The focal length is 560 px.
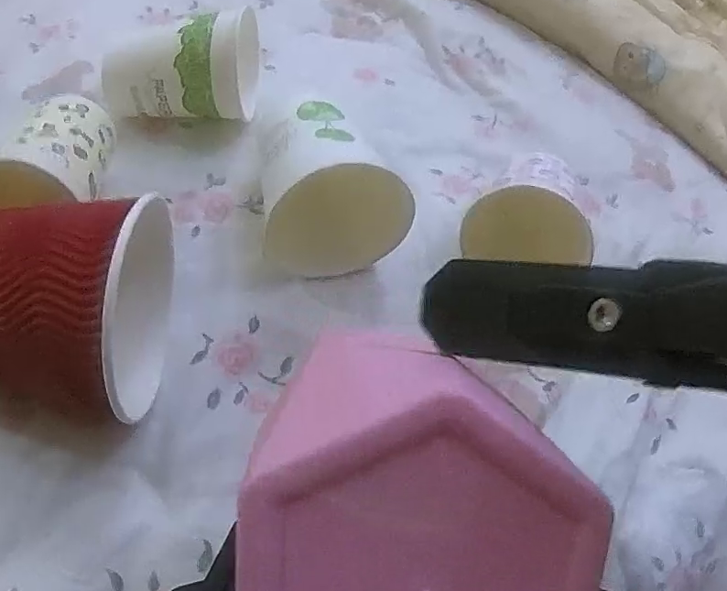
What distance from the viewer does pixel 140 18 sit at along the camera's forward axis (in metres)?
0.383

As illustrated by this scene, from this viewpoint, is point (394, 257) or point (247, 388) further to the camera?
point (394, 257)

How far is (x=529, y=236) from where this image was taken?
285 millimetres

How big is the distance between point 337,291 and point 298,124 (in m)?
0.086

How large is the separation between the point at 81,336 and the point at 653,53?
50.3 centimetres

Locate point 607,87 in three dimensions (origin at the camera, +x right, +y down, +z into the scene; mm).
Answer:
(217, -199, 460)

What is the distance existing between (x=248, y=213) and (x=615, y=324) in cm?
24.4

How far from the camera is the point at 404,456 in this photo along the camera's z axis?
0.074 metres

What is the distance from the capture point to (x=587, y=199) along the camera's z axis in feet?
1.224

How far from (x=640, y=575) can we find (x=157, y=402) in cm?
23.6

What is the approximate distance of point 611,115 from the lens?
1.428 feet

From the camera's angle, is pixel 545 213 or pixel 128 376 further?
pixel 545 213

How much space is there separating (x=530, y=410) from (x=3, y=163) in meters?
0.267

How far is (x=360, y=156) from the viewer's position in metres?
0.244

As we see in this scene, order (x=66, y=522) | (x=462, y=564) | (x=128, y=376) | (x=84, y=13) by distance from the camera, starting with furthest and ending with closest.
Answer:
(x=84, y=13), (x=128, y=376), (x=66, y=522), (x=462, y=564)

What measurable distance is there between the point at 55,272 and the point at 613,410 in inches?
10.44

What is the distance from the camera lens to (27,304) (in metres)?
0.165

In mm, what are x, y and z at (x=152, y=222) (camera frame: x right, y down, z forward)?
(-83, -31, 213)

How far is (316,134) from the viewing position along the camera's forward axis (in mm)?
257

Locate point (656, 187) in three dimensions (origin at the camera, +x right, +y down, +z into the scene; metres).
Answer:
(0.227, -0.093, 0.398)

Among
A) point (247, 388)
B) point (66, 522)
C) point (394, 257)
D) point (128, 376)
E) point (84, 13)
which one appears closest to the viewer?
point (66, 522)

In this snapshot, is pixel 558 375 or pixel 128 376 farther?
pixel 558 375

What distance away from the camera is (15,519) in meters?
0.181
